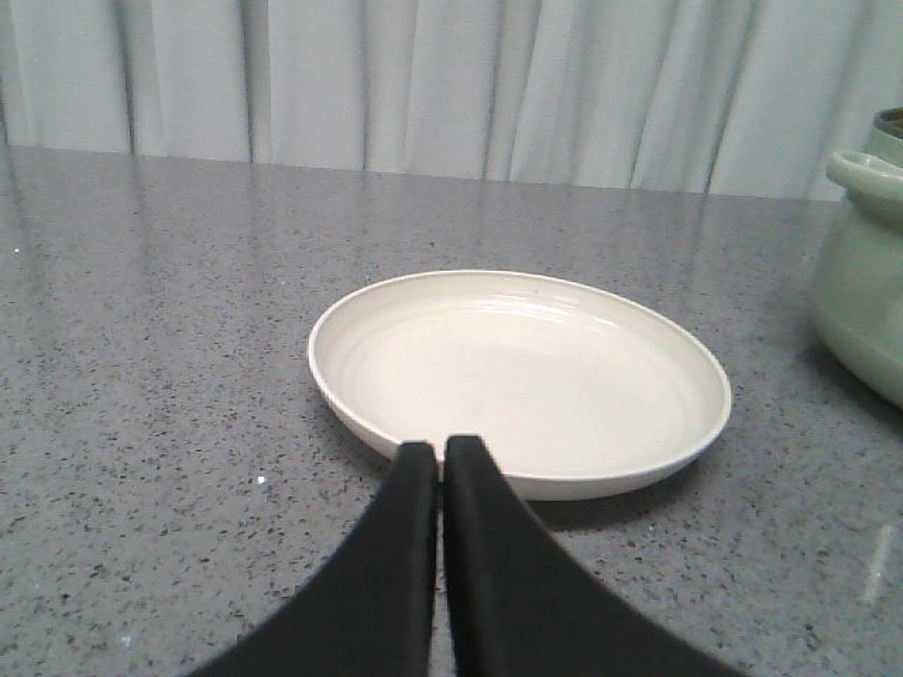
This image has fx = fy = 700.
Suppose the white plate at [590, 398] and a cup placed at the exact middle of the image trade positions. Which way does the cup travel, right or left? right
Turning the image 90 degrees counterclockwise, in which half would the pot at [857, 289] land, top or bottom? top
